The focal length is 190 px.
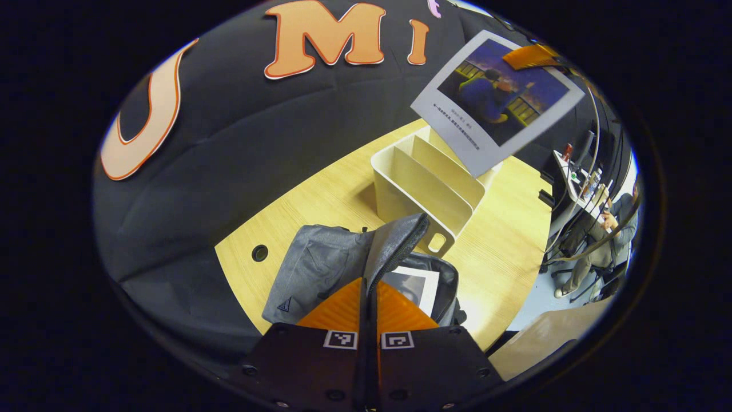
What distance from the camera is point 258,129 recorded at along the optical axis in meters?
0.320

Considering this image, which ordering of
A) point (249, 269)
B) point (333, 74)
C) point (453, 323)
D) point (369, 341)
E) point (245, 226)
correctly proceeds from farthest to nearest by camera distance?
1. point (245, 226)
2. point (249, 269)
3. point (333, 74)
4. point (453, 323)
5. point (369, 341)

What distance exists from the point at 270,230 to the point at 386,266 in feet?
1.460

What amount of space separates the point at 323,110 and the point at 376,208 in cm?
34.4

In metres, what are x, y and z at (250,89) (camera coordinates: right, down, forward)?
(-0.227, -0.265, 0.230)

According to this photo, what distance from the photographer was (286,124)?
367 millimetres

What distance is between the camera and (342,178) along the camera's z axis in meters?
0.588

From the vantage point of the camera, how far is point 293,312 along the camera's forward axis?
0.965ft

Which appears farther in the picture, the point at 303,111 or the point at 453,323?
the point at 303,111

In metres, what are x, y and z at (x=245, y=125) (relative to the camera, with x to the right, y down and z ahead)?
(-0.253, -0.198, 0.287)

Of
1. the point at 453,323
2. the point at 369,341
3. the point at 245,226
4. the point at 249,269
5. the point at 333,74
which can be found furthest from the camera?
the point at 245,226

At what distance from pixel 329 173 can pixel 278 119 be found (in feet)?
0.953

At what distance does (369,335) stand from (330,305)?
37 mm

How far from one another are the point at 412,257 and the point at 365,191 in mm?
272

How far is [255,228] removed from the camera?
47.8 centimetres

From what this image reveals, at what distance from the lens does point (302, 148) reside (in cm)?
46.8

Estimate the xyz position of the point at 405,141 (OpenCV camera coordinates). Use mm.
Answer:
(95, -182, 405)

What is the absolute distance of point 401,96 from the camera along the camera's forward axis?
1.889 ft

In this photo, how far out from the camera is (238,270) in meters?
0.393

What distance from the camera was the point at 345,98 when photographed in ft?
1.422

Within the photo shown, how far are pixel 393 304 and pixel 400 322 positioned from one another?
2.0 centimetres

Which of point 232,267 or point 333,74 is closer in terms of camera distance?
point 333,74

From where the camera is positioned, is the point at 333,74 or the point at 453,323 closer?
the point at 453,323
